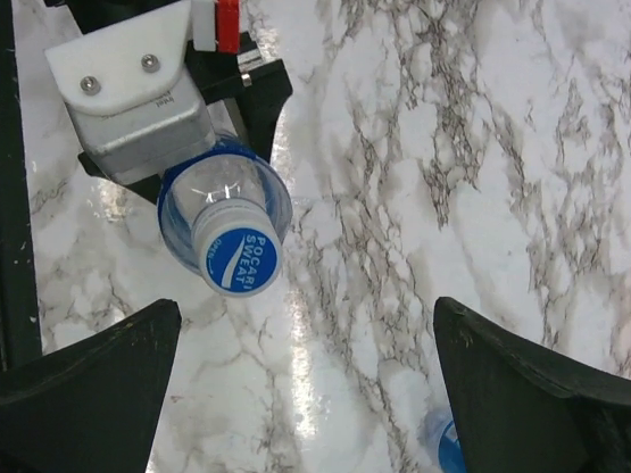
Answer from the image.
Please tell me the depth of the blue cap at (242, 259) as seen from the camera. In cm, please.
15.5 centimeters or so.
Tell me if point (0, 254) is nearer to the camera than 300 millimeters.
Nope.
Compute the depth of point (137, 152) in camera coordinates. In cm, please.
I'd say 14.9 centimeters.
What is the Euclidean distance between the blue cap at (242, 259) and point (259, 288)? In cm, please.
Looks like 1.3 centimeters.
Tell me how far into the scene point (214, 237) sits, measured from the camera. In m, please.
The depth is 0.150 meters.
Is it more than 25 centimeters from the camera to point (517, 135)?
Yep.
